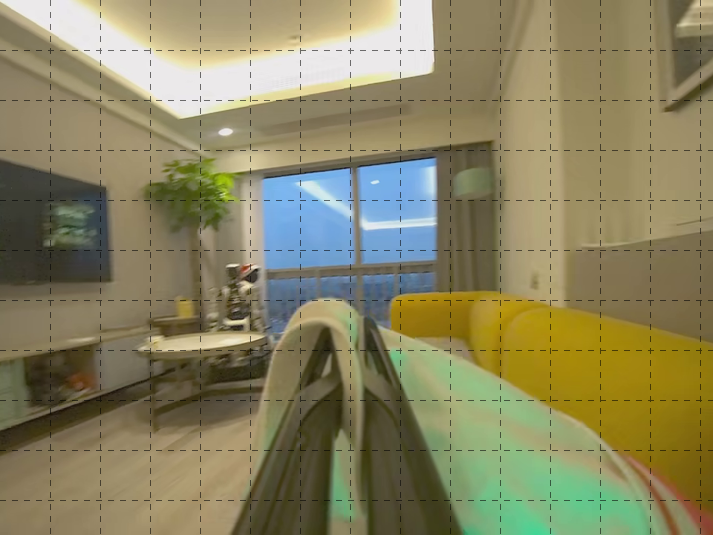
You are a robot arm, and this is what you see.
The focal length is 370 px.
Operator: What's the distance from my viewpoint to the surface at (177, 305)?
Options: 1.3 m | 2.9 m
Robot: 2.9 m
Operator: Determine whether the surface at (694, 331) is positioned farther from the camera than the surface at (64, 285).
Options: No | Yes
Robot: No
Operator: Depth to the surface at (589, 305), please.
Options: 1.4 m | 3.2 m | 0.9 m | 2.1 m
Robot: 1.4 m
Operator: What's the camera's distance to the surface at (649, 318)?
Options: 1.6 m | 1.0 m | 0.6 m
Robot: 1.0 m
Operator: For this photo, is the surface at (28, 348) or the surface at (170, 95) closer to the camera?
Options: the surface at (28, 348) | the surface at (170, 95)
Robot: the surface at (28, 348)
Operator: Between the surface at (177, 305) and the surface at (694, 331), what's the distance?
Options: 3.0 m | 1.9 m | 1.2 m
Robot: 3.0 m
